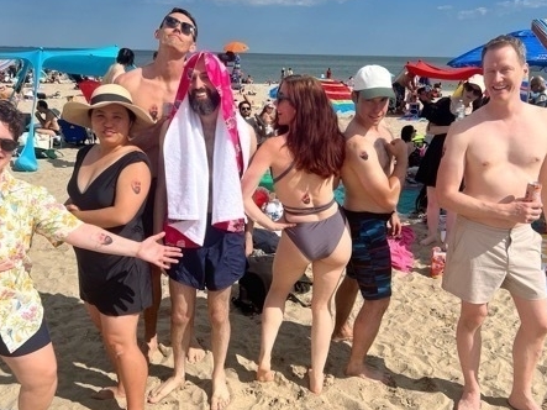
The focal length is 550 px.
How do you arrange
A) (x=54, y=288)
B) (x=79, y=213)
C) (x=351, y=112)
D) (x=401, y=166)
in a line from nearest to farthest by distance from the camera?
(x=79, y=213) < (x=401, y=166) < (x=54, y=288) < (x=351, y=112)

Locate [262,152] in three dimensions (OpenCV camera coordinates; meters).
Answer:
(-0.06, -0.27, 2.88)

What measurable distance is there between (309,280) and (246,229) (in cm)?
185

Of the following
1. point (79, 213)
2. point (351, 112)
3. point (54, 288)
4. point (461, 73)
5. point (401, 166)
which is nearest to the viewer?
point (79, 213)

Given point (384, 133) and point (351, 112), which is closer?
point (384, 133)

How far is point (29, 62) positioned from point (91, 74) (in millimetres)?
1636

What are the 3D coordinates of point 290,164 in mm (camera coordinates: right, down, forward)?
(91, -211, 2885)

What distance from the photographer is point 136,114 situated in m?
2.75

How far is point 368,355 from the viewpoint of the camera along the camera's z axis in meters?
3.97

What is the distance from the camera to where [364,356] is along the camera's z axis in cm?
358

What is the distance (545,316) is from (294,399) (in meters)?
1.52

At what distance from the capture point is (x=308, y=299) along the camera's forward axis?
479 centimetres

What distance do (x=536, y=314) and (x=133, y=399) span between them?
88.3 inches

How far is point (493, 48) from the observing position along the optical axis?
8.88 ft

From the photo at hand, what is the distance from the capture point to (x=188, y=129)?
2.78 meters

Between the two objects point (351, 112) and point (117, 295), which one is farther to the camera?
point (351, 112)

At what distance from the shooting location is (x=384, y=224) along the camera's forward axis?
3.30 metres

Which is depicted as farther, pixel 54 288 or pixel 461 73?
pixel 461 73

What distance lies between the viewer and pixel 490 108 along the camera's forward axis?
285 centimetres

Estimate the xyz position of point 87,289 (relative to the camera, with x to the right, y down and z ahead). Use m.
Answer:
(-0.94, 0.43, 2.78)

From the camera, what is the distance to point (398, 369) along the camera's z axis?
377 centimetres

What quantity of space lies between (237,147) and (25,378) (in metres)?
1.53

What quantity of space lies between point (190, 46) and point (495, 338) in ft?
10.3
